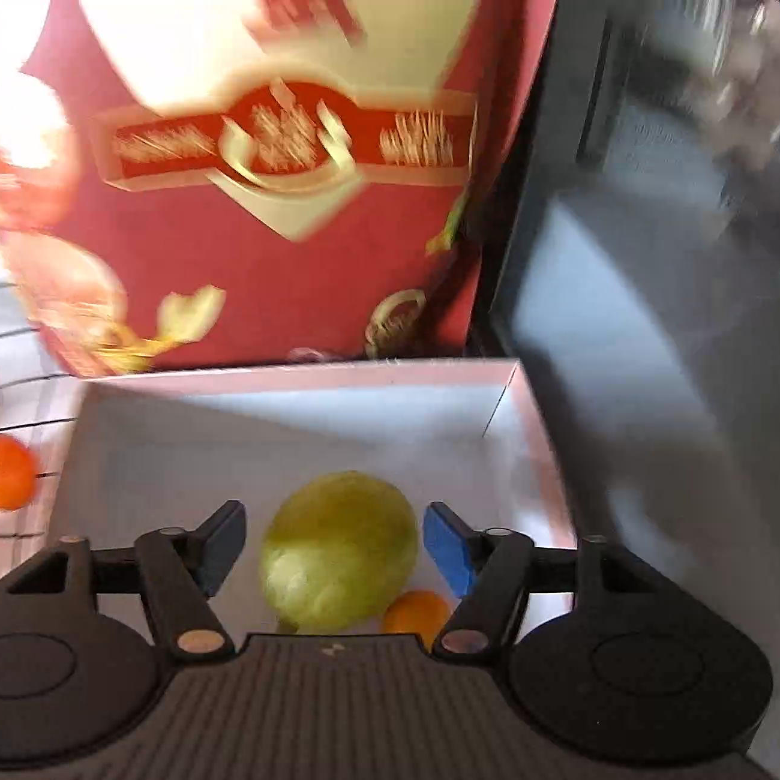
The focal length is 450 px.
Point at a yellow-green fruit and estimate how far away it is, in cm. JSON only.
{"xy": [339, 548], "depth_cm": 15.0}
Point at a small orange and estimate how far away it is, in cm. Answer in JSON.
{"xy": [3, 467], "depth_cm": 19.4}
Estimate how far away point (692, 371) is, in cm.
10.9
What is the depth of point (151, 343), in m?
0.185
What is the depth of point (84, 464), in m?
0.168
